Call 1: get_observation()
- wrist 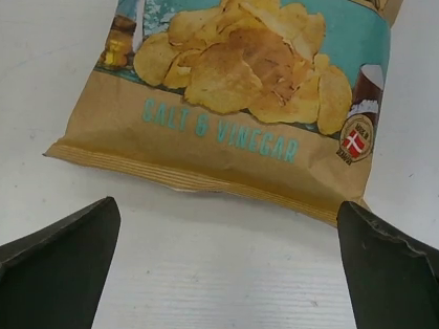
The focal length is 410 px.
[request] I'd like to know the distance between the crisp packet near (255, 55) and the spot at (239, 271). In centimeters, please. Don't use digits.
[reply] Fifteen centimetres.
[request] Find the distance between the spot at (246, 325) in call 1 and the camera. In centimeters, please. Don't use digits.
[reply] Twenty-nine centimetres.
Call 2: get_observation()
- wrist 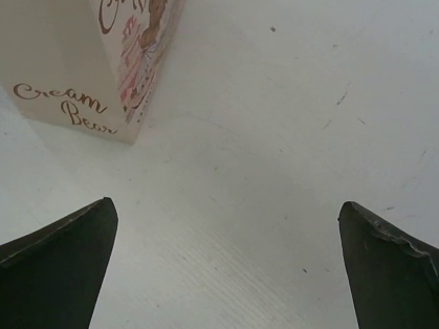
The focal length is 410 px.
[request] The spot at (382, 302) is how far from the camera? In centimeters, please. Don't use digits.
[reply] Ten centimetres.
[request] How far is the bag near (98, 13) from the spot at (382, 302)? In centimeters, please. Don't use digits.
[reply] Twenty-one centimetres.
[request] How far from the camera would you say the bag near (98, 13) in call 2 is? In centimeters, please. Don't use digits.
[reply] Twenty-three centimetres.
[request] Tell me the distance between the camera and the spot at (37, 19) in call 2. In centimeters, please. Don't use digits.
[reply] Twenty-five centimetres.
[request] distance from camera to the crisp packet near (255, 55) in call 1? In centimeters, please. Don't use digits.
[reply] Twenty-three centimetres.
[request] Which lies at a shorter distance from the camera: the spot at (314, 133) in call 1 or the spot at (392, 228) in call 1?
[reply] The spot at (392, 228) in call 1.
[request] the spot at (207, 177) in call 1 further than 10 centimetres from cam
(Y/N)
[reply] Y.
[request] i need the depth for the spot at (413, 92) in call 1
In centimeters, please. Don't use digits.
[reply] Thirty centimetres.
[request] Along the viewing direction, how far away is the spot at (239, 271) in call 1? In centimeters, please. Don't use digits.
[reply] Thirty centimetres.
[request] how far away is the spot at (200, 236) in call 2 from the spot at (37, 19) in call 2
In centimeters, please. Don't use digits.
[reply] Twenty-two centimetres.
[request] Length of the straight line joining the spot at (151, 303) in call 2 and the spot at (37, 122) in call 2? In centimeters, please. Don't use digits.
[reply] Twenty centimetres.
